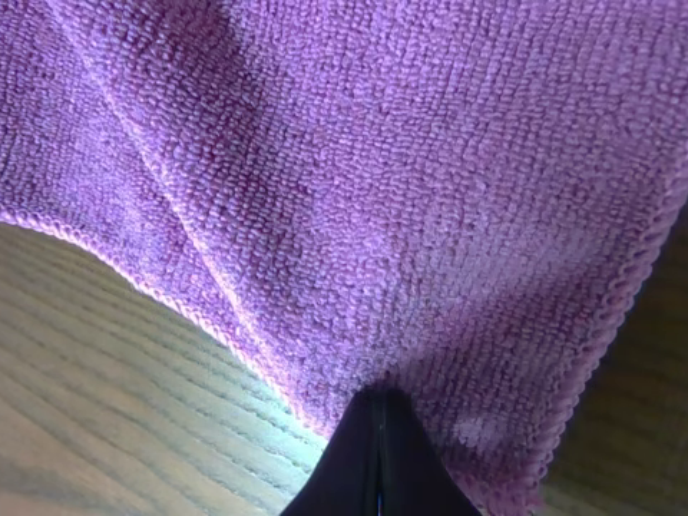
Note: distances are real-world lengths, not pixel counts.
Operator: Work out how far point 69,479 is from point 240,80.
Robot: I get 5.2 inches.
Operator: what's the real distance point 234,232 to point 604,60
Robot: It's about 2.9 inches.
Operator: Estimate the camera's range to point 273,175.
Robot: Approximately 3.8 inches.
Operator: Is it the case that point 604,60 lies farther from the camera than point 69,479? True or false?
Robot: False.
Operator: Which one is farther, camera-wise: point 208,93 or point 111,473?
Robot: Point 111,473 is the more distant one.
